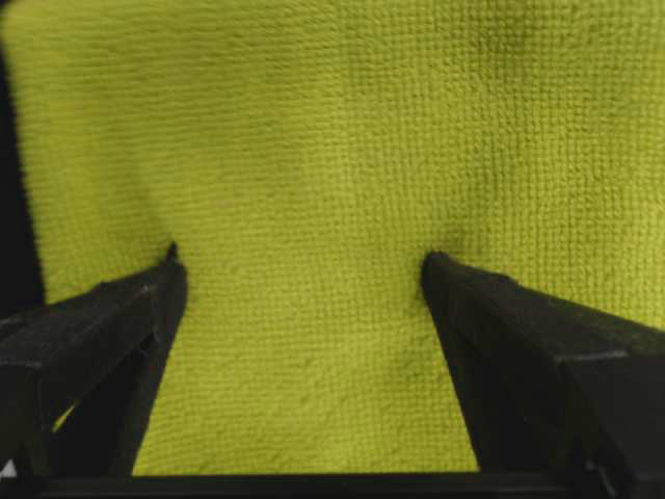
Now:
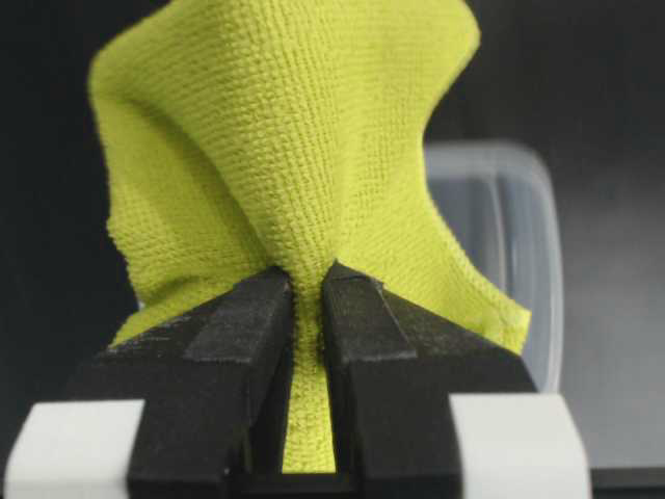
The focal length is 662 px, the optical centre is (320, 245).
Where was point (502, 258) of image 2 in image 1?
out of view
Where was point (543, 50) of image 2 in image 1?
out of view
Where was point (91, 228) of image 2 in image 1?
out of view
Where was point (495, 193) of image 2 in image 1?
out of view
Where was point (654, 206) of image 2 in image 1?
out of view
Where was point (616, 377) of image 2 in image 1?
out of view
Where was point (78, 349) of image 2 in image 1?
out of view
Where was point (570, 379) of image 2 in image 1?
out of view
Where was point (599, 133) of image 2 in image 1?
out of view
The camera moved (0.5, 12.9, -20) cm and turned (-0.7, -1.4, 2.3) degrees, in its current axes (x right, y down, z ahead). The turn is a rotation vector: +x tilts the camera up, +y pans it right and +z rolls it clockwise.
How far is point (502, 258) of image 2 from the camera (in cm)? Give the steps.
In image 1: out of view, so can't triangulate
Depth by eye ≈ 39.0 cm
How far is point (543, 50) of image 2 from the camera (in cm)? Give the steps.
In image 1: out of view, so can't triangulate
Depth by eye ≈ 35.3 cm
